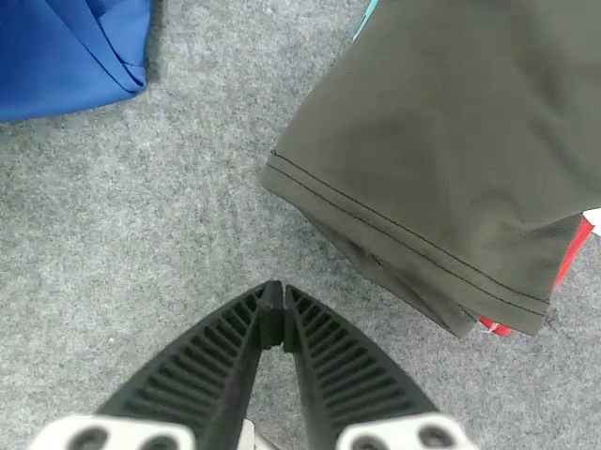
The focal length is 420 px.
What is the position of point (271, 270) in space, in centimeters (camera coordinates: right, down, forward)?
(-2.4, 2.8, 25.8)

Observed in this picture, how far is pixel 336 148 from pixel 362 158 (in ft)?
0.046

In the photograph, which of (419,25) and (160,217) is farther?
(160,217)

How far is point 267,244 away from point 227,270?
0.093 ft

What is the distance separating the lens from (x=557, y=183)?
20.6cm

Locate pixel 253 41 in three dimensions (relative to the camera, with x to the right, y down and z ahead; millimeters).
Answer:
(-34, -108, 250)

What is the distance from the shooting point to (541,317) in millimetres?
206

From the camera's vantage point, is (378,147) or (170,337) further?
(170,337)

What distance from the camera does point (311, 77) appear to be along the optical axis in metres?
0.257

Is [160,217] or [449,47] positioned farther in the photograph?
[160,217]

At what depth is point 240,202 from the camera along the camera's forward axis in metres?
0.257

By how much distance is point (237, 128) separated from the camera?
255 millimetres

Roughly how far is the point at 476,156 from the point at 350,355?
0.479ft

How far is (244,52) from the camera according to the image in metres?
0.250

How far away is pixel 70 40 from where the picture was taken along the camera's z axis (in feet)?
0.737

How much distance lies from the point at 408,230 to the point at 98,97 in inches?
7.16

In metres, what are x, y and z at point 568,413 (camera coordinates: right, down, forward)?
(0.176, 0.128, 0.288)

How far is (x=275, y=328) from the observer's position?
12.5 cm

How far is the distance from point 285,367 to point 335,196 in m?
0.116

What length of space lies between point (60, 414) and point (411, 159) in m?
0.248

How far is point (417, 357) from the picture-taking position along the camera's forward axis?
270 mm
